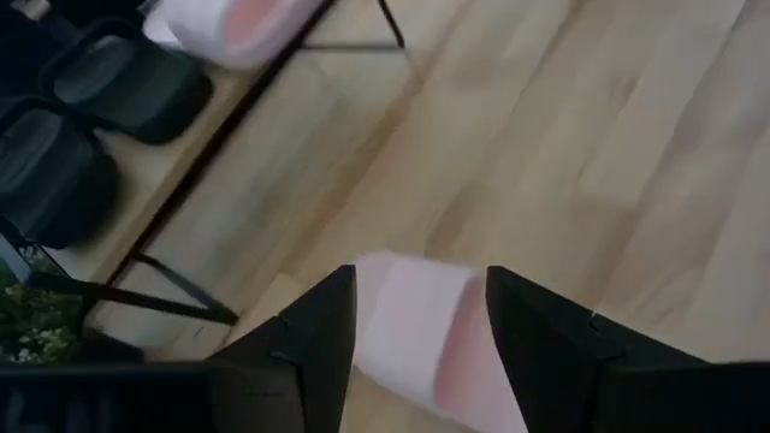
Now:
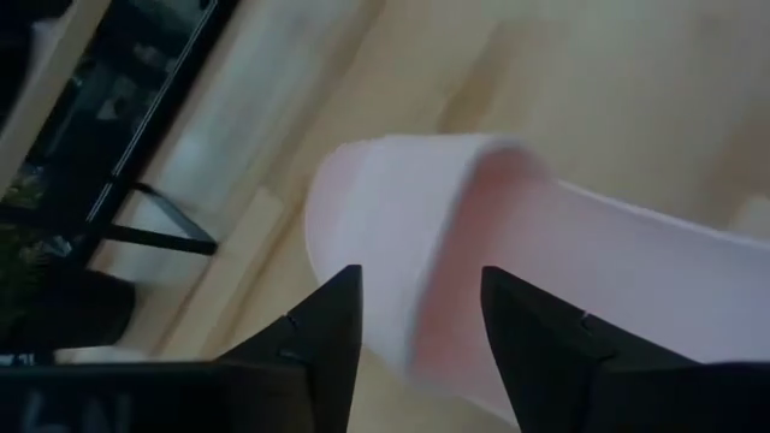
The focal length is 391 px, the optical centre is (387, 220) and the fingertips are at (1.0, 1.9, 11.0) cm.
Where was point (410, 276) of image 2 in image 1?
[430, 356]
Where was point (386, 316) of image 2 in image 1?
[415, 379]
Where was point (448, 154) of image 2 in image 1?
[447, 278]
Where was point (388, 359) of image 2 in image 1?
[417, 401]
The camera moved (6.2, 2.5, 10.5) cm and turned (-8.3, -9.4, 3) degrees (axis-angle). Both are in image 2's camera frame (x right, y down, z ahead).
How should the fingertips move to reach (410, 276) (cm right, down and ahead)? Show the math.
Match in image 1: (430, 356)
Lens distortion: small
Without the rotation = (430, 356) rotated by (8.3, 9.4, -3) degrees = (499, 294)
Parallax in x = 499 - 410 = 89 px
Pixels from centre = 499 - 387 = 112 px
Depth = (focal length * move right - pixels from centre * move ahead) / parallax = (391 * 6.2 - 112 * 10.5) / 89 = (2424.2 - 1176) / 89 = 1248.2 / 89 = 14.0 cm
Right of the camera = (x - centre x) * depth / focal length = (410 - 387) * 14.0 / 391 = 0.8 cm
Down from the camera = (y - centre y) * depth / focal length = (276 - 220) * 14.0 / 391 = 2.0 cm
Offset = (right, down, depth) - fingertips = (0.8, 2.0, 14.0) - (1.0, 1.9, 11.0) = (-0.2, 0.1, 3.0) cm
Would closing now pinch that exact spot? no
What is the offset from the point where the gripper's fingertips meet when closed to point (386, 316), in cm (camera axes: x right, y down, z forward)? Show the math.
Match in image 1: (415, 379)
Lens distortion: small
Without the rotation = (415, 379) rotated by (8.3, 9.4, -3) degrees = (485, 316)
Parallax in x = 485 - 386 = 99 px
Pixels from centre = 485 - 387 = 98 px
Depth = (focal length * move right - pixels from centre * move ahead) / parallax = (391 * 6.2 - 98 * 10.5) / 99 = (2424.2 - 1029) / 99 = 1395.2 / 99 = 14.1 cm
Right of the camera = (x - centre x) * depth / focal length = (386 - 387) * 14.1 / 391 = 0.0 cm
Down from the camera = (y - centre y) * depth / focal length = (316 - 220) * 14.1 / 391 = 3.5 cm
Offset = (right, down, depth) - fingertips = (0.0, 3.5, 14.1) - (1.0, 1.9, 11.0) = (-1.0, 1.6, 3.1) cm
Would closing now pinch that exact spot? no
